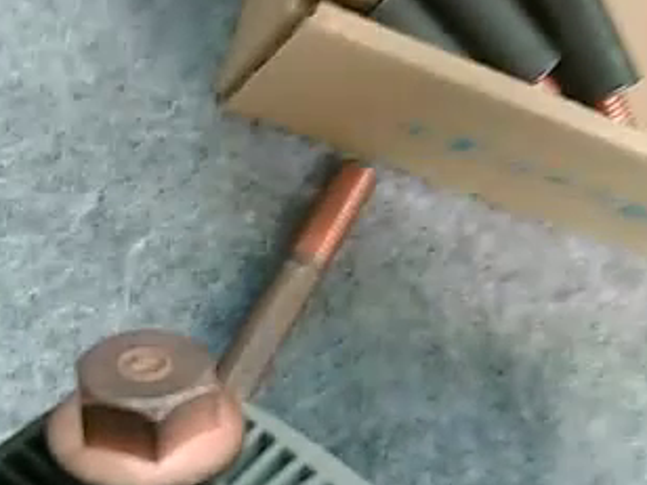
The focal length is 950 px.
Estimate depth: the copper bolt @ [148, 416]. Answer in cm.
roughly 10.5 cm
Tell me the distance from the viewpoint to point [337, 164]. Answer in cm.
roughly 22.0 cm
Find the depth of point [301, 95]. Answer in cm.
roughly 19.6 cm
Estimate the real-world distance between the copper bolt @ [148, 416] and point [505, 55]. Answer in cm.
roughly 14.4 cm
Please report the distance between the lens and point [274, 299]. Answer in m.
roughly 0.202 m
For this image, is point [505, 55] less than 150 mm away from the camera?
no
